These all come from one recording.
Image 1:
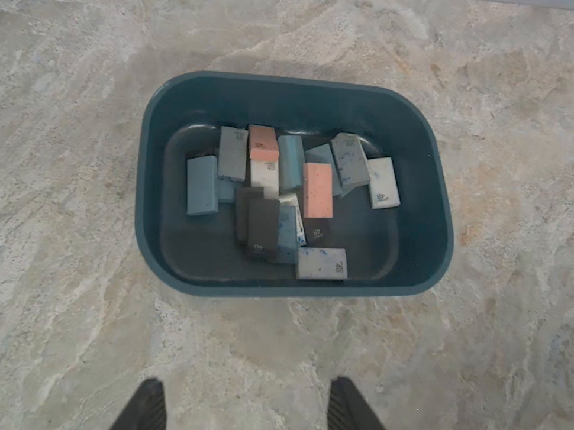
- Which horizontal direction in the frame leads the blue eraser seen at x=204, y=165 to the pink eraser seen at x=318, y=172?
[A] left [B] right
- B
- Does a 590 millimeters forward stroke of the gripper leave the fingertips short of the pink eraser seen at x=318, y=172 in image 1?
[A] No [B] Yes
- A
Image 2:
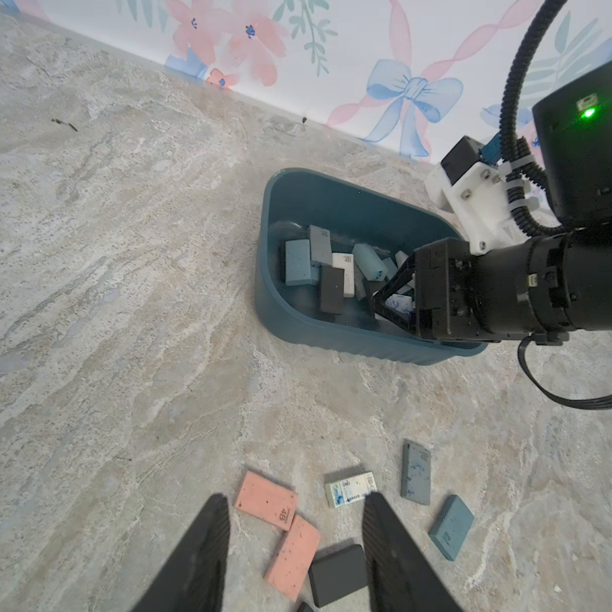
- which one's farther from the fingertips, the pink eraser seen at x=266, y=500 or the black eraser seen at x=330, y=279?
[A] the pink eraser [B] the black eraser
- B
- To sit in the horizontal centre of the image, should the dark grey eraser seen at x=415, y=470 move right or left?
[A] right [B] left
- B
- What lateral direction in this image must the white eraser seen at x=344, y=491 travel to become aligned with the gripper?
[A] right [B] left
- B
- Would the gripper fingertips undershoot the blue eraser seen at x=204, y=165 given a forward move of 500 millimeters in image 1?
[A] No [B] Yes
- A
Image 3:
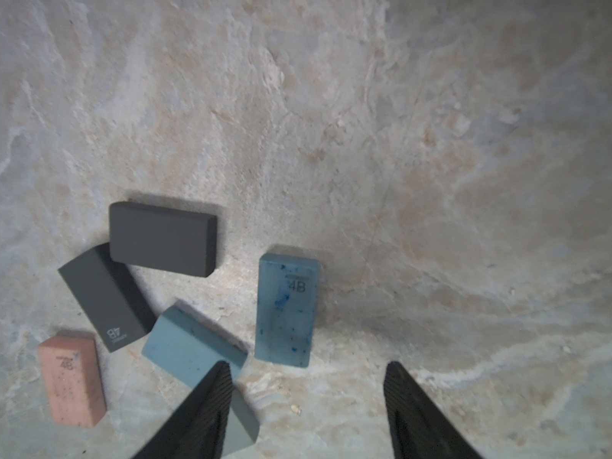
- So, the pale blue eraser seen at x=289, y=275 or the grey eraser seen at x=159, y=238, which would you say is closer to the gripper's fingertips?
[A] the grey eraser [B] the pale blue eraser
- B
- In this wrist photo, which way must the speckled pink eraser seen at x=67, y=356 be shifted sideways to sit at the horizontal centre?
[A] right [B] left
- A
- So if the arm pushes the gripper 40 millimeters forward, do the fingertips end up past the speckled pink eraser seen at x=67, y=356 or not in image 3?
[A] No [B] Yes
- B
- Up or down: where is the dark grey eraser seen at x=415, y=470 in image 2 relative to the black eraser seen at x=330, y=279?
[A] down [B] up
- A
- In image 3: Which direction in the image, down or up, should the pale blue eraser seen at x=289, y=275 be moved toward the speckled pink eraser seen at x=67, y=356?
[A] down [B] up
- A
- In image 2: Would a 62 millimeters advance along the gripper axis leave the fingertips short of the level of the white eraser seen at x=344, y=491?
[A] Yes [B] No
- A
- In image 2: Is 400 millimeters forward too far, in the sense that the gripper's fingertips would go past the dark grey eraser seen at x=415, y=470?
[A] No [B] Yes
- B
